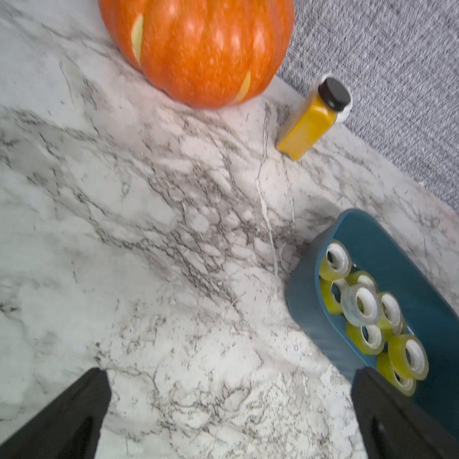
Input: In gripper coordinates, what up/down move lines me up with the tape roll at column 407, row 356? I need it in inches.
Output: down 7.2
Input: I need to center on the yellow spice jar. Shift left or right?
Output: right
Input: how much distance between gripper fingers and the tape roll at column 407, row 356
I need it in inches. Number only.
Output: 13.1
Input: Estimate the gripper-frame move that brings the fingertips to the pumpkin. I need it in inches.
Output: left 0.7, up 4.9 and forward 9.3
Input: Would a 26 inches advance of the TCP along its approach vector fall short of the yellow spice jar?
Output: Nope
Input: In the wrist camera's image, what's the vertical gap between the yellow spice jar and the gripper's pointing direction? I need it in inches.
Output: up 3.2
